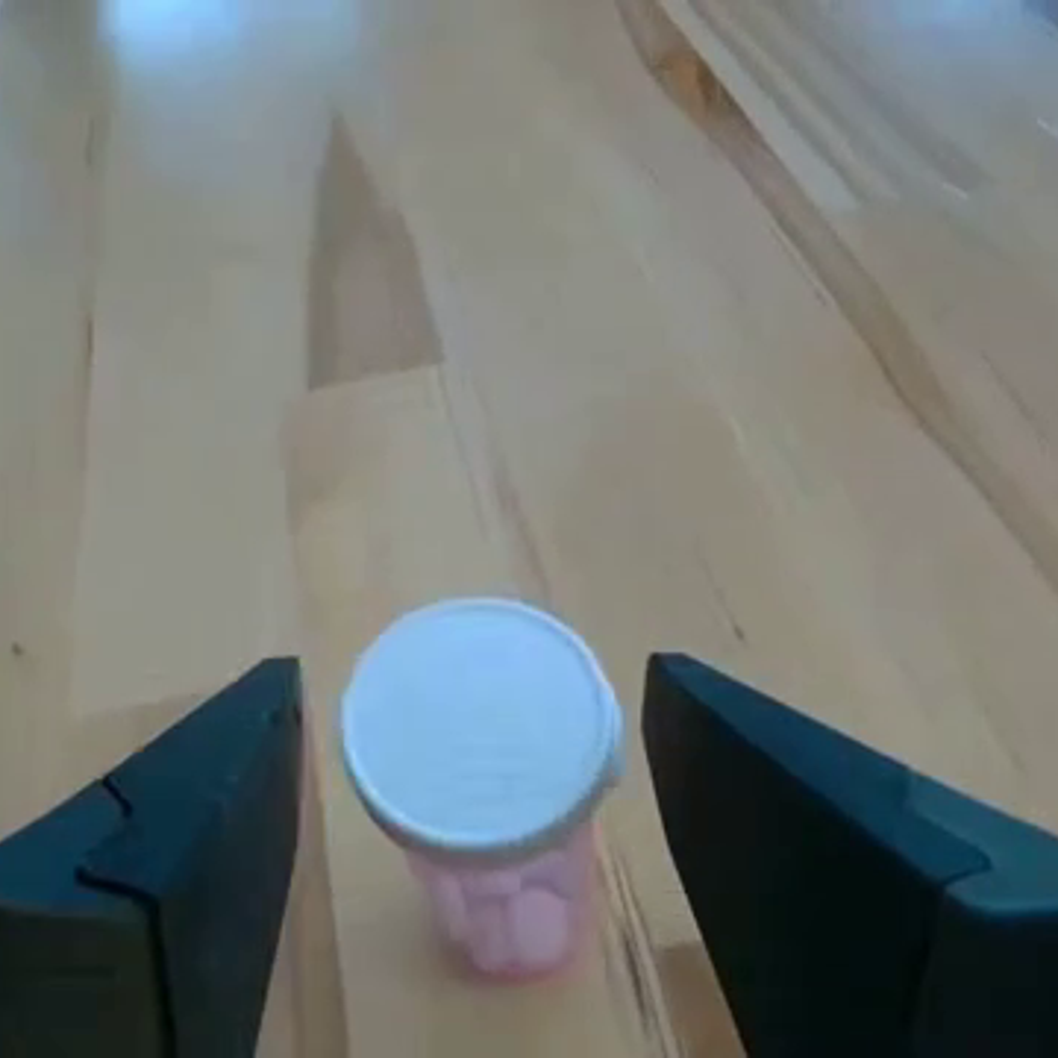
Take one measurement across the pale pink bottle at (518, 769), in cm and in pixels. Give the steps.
Actual span: about 2.4 cm
Edges: (397, 842), (619, 710)
Span in the image = sqrt((619 - 397)^2 + (842 - 710)^2) = 258 px
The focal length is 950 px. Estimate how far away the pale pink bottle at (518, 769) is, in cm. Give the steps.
Depth = focal length * actual span / span in the image = 950 * 2.4 / 258 = 8.8 cm
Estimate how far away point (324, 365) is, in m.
0.217
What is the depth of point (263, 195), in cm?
26.4
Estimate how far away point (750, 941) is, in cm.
8.2
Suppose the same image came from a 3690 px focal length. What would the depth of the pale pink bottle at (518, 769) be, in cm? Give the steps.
Depth = focal length * actual span / span in the image = 3690 * 2.4 / 258 = 34.3 cm
